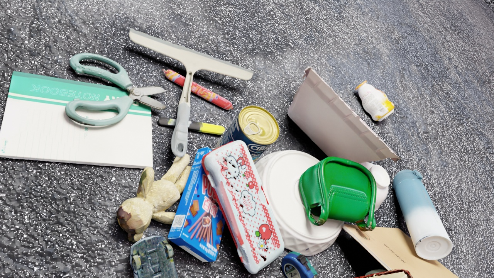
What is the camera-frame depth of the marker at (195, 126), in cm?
64.1
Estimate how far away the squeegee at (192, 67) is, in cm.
62.1
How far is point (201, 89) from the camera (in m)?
0.68
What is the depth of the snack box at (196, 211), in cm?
55.0
